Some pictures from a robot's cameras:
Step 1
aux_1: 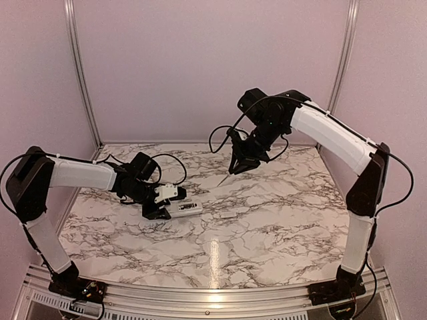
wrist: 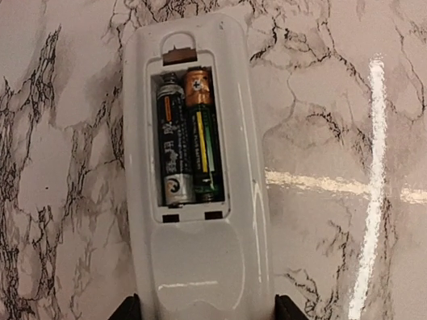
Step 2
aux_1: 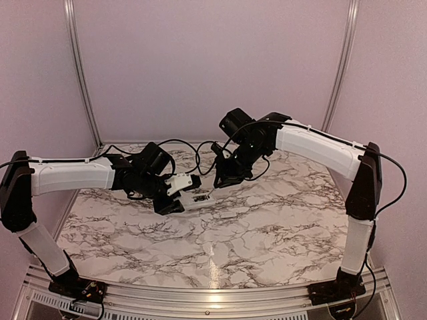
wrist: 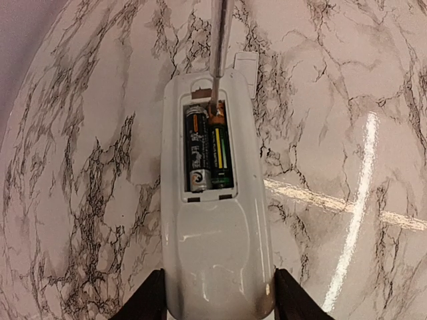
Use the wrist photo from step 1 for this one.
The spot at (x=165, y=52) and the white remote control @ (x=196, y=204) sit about 56 millimeters from each other.
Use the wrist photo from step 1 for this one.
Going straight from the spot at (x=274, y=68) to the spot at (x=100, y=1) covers 124 millimeters.
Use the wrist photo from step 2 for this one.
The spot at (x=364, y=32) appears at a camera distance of 193 millimeters.
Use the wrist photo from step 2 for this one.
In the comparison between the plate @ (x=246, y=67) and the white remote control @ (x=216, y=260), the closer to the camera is the white remote control.
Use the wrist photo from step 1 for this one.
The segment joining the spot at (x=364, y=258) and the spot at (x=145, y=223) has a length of 103 millimeters.
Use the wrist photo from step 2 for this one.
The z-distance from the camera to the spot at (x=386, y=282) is 154 millimeters.
